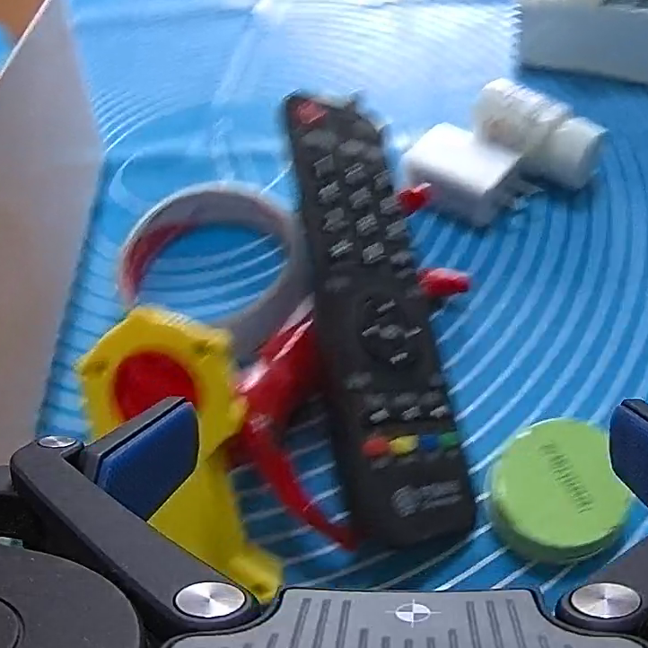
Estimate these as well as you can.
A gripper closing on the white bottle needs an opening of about 0.037 m.
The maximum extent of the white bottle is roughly 0.064 m.
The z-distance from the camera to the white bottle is 0.302 m.
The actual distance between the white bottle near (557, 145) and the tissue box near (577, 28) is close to 0.107 m.
